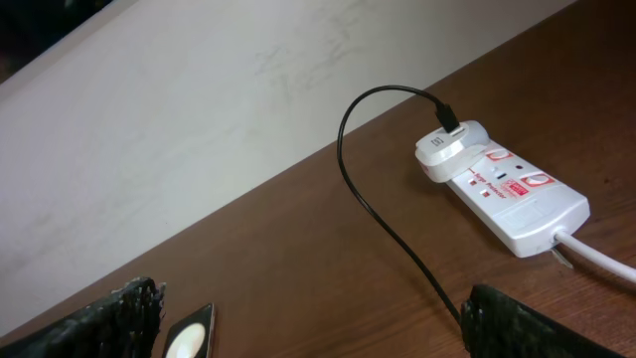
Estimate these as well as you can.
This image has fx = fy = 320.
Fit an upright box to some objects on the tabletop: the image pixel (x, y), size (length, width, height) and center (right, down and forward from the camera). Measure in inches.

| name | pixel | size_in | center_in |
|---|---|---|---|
| white power strip | [522, 204] | [4.4, 2.7, 1.1] | [6.8, 0.7, 11.5] |

